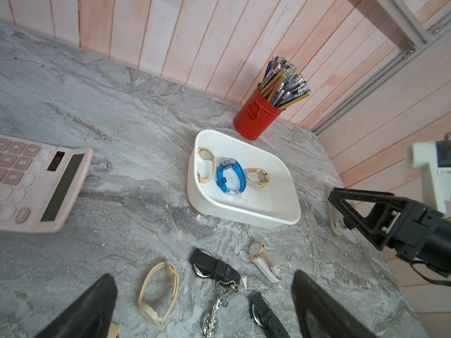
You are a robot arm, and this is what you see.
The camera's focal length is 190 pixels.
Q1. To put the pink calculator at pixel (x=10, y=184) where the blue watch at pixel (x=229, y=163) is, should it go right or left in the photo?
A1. right

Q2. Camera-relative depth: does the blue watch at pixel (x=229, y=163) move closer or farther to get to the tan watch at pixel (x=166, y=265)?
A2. closer

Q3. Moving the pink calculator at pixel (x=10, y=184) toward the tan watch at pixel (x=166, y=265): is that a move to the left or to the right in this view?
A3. right

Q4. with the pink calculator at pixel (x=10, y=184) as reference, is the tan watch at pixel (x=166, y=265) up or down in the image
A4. down

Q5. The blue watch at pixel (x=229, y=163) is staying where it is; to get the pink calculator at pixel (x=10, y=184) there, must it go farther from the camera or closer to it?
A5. farther

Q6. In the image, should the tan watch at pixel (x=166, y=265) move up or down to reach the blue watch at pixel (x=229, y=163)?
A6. up

